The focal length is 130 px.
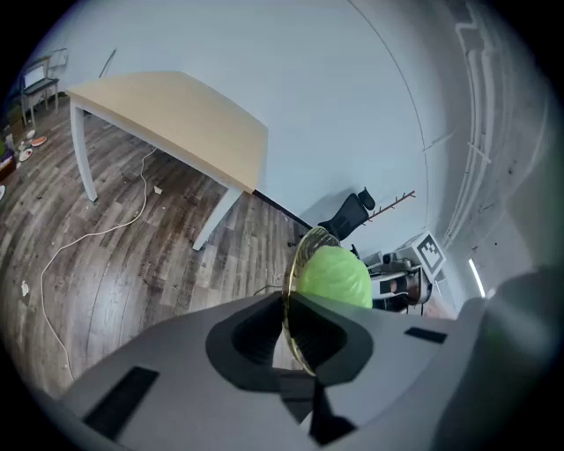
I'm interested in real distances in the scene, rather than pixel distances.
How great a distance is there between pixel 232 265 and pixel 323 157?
141.3 cm

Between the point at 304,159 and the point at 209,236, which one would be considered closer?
the point at 209,236

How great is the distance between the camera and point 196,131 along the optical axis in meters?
0.40

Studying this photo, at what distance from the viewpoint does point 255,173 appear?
54.3 centimetres

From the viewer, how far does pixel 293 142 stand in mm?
1197

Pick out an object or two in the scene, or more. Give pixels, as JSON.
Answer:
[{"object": "cabbage", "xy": [333, 277]}]

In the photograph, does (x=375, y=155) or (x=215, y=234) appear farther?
(x=375, y=155)

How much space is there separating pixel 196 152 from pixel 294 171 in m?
1.24

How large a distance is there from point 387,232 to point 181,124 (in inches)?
125.95

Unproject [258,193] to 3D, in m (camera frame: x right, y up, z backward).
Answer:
(-0.315, 0.421, -1.676)

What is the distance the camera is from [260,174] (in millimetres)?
1482

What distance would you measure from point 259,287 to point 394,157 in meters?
2.13

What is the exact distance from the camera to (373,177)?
4.902 ft

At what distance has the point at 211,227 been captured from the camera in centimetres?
67.8

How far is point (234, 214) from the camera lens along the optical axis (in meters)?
1.32

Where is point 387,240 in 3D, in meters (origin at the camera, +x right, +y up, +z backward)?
(2.306, -0.315, -2.497)

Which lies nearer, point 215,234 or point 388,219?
point 215,234

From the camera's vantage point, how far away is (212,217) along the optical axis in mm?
612
